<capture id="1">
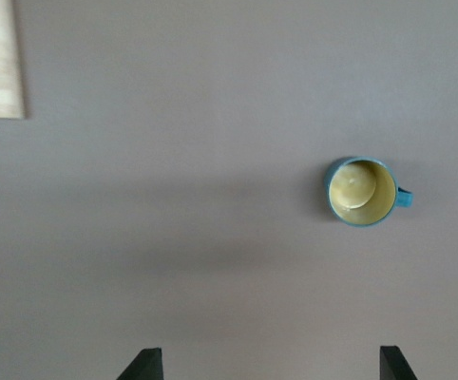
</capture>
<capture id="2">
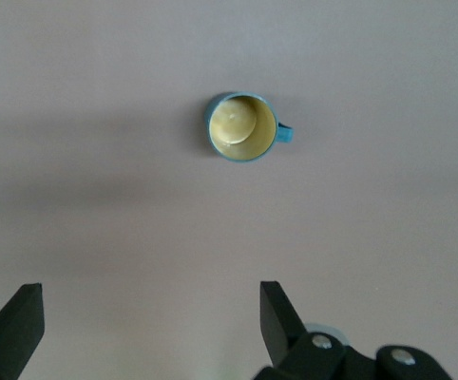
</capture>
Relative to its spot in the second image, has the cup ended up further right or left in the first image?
right
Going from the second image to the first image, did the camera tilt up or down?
up
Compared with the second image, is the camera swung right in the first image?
no
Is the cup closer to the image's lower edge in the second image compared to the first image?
no
